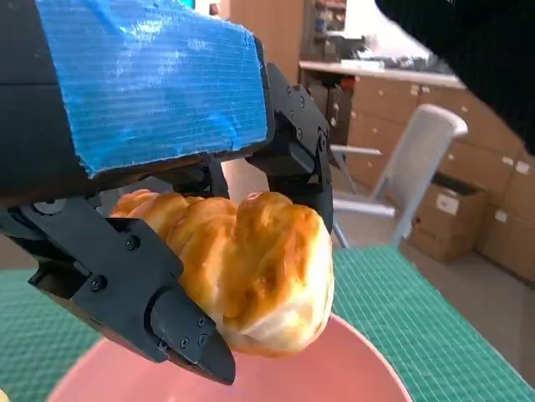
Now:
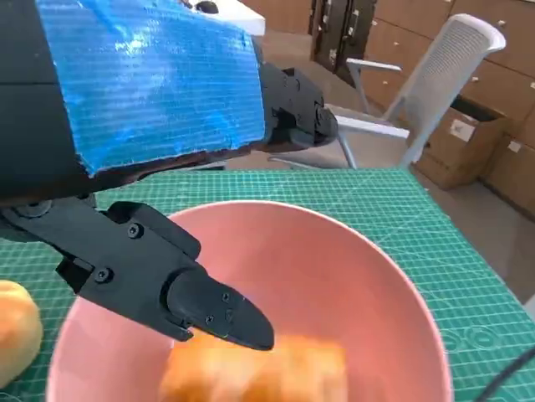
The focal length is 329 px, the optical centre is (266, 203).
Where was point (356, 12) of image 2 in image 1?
[336, 106]
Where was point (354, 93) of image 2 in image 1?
[340, 175]
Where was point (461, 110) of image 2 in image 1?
[444, 186]
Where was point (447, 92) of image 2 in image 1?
[426, 171]
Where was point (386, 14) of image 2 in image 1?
[363, 107]
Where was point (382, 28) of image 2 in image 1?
[361, 119]
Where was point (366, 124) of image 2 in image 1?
[353, 204]
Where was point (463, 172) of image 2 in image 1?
[457, 244]
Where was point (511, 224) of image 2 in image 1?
[515, 295]
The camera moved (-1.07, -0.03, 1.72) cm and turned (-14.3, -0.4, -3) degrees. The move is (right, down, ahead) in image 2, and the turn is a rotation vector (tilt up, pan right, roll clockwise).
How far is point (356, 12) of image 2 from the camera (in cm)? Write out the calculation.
Same point in image 1: (336, 106)
Lens distortion: small
Corrected for the turn = (336, 106) rotated by (14.3, 0.4, 3) degrees = (354, 12)
Parallax in x = 354 − 356 = -2 px, too small to triangulate
Depth ≈ 259.9 cm
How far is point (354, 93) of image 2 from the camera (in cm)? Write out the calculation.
Same point in image 1: (340, 175)
Lens distortion: small
Corrected for the turn = (340, 175) rotated by (14.3, 0.4, 3) degrees = (350, 93)
Parallax in x = 350 − 354 = -4 px, too small to triangulate
Depth ≈ 264.9 cm
